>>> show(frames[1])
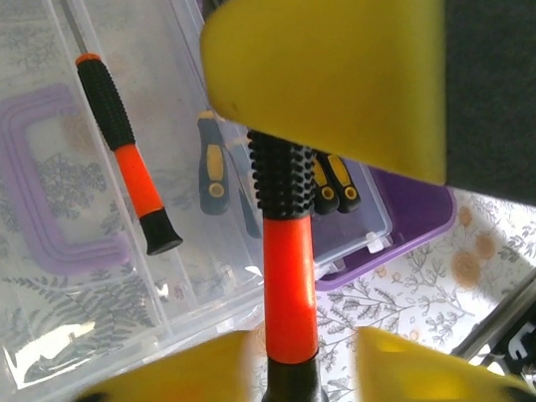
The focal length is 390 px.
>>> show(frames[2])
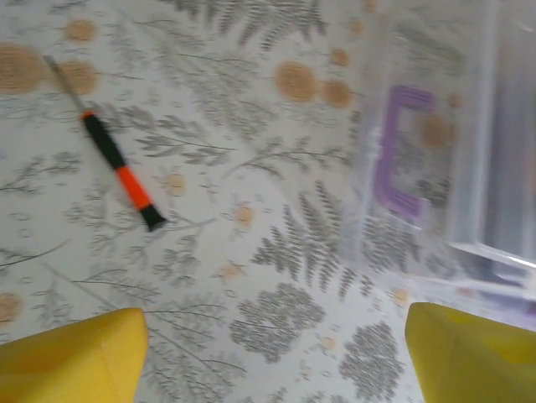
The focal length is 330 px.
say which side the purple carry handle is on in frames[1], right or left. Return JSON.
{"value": "left"}
